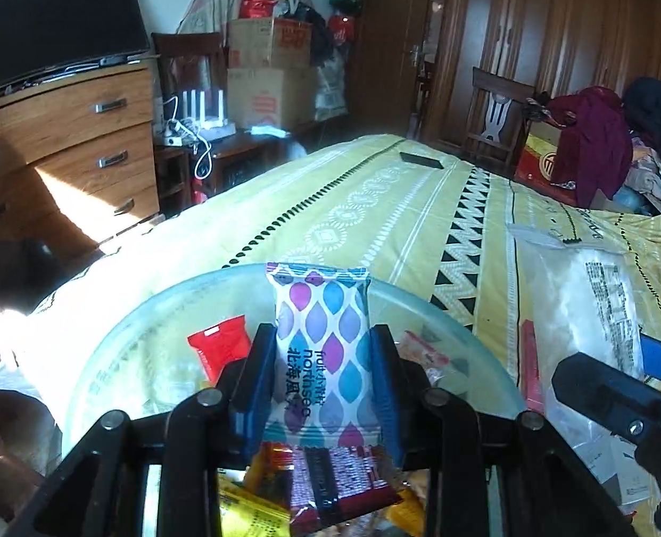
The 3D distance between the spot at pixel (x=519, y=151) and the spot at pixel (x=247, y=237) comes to 65.0 in.
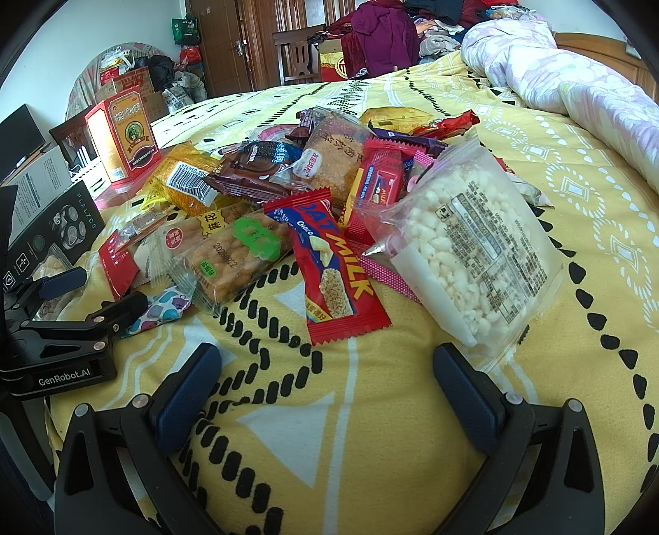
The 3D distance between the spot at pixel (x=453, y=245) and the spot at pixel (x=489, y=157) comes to 2.4 in.
